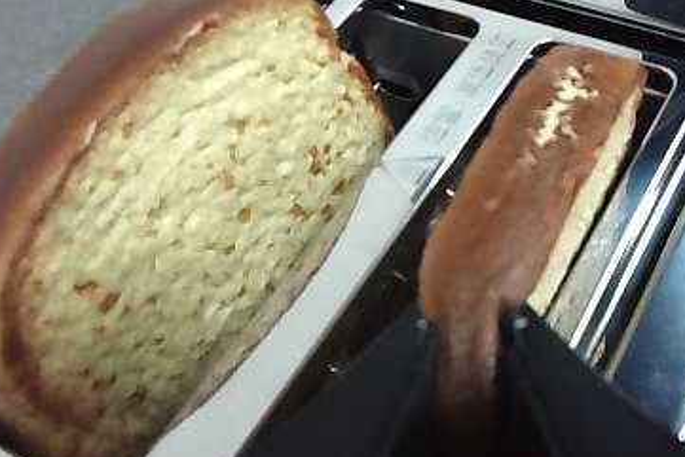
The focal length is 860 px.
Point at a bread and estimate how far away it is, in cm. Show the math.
Position in the image: (158, 205)
Endpoints: (33, 104), (274, 323)
Size in the image = √((274 - 33)² + (323 - 104)²) = 326 px
Actual size ≈ 6.4 cm
Distance = focal length × actual size / size in the image = 860 × 6.4 / 326 = 16.9 cm
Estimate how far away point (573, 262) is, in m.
0.174
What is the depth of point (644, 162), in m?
0.190
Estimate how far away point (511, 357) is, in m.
0.110
